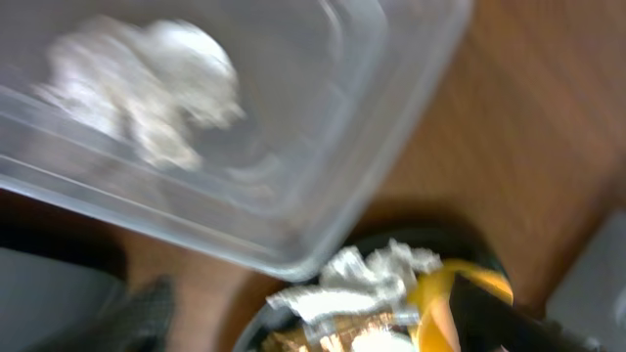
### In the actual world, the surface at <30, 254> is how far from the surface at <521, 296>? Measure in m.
About 0.532 m, straight-line.

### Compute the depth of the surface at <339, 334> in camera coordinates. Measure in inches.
Depth: 11.8 in.

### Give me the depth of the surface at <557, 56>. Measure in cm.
About 32.7 cm from the camera.

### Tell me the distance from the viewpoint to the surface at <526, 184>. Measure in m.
Depth: 0.368 m.

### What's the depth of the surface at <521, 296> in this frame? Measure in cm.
About 42.6 cm.

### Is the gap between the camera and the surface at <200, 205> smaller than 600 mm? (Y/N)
Y

